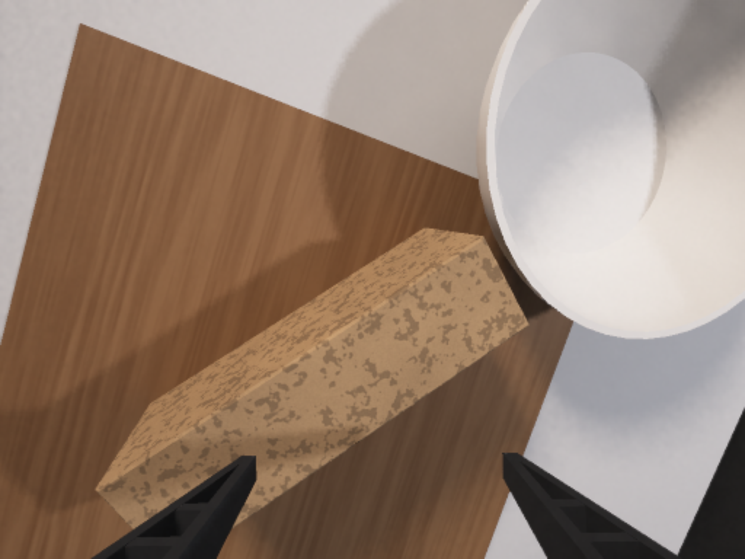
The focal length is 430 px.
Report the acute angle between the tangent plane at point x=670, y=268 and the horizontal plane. about 58 degrees
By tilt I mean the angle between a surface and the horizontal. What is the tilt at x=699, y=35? about 57 degrees
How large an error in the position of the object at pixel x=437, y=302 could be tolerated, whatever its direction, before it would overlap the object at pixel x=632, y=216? about 0.8 cm
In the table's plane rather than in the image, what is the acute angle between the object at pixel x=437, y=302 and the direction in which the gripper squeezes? about 30 degrees
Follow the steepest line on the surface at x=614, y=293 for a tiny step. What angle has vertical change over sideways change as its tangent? about 58 degrees
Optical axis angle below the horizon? about 74 degrees
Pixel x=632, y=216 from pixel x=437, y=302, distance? about 13.5 cm
